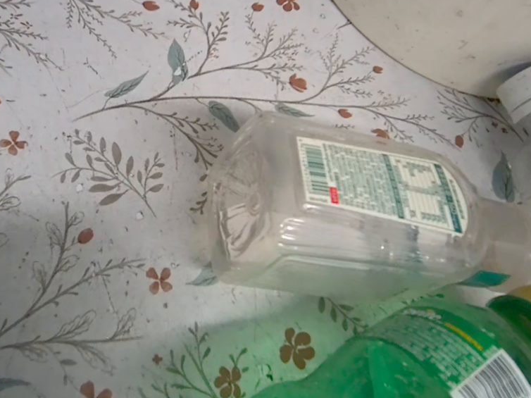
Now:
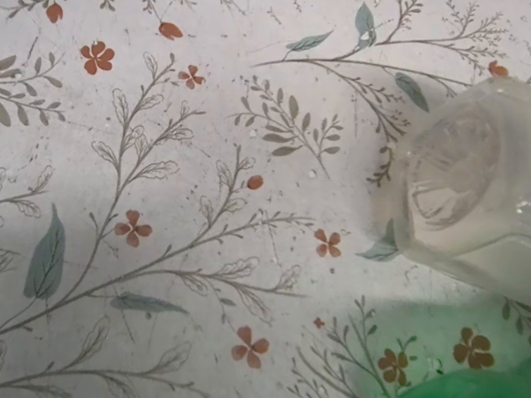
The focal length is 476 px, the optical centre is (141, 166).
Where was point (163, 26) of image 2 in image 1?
out of view
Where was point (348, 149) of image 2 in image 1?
[171, 184]
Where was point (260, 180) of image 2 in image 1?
[90, 233]
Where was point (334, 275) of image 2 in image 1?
[167, 309]
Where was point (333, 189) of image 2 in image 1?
[160, 226]
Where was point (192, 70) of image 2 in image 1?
[14, 136]
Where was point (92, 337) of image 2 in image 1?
out of view
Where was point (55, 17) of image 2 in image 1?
out of view
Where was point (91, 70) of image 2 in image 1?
out of view
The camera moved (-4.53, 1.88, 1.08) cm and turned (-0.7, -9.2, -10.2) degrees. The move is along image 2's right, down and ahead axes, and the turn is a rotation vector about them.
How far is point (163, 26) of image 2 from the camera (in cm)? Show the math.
Same point in image 1: out of view, so can't triangulate
Depth by eye ≈ 23.5 cm
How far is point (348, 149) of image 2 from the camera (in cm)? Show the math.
Same point in image 1: (171, 184)
Lens distortion: small
Corrected for the turn = (171, 184) rotated by (0.7, 9.2, 10.2) degrees = (245, 191)
Shift in x = 245 − 348 = -103 px
Pixels from centre = 245 − 141 = 104 px
Depth = (focal length × move right − pixels from centre × move ahead) ÷ shift = (476 × (-4.53) − 104 × 1.08) ÷ (-103) = (-2156.28 − 112.32) ÷ (-103) = -2268.6 ÷ (-103) = 22.0 cm
